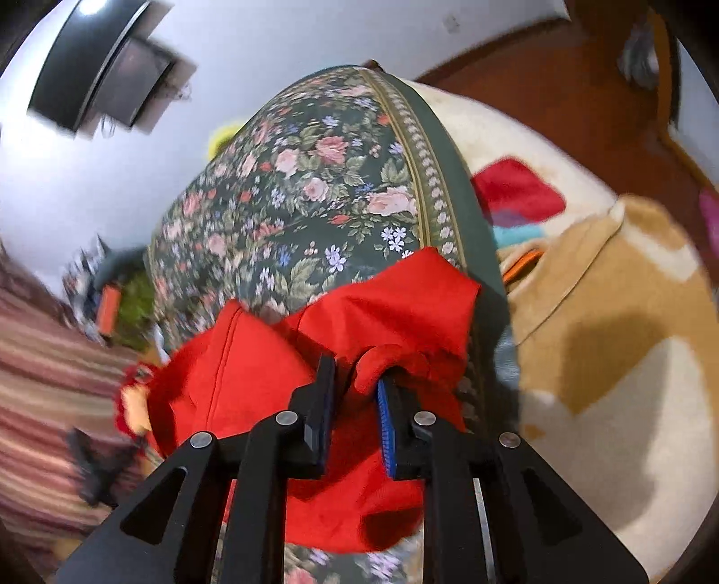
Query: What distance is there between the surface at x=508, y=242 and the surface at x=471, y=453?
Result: Somewhere around 17.8 cm.
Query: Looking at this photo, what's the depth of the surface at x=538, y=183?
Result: 20.5 cm.
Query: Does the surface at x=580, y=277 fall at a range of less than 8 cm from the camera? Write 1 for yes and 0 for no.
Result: 0
